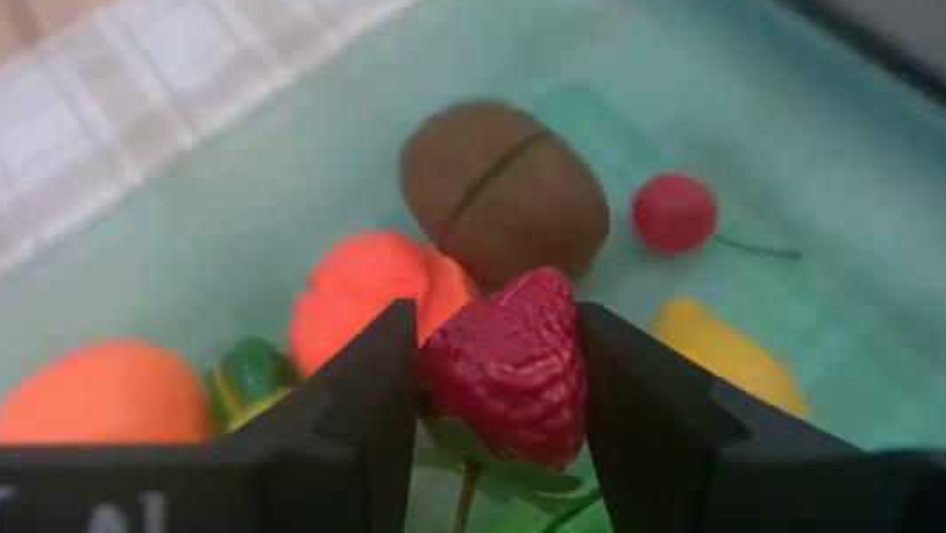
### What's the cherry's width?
about 2.5 cm

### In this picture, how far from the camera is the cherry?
about 17.5 cm

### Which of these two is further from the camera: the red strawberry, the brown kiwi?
the brown kiwi

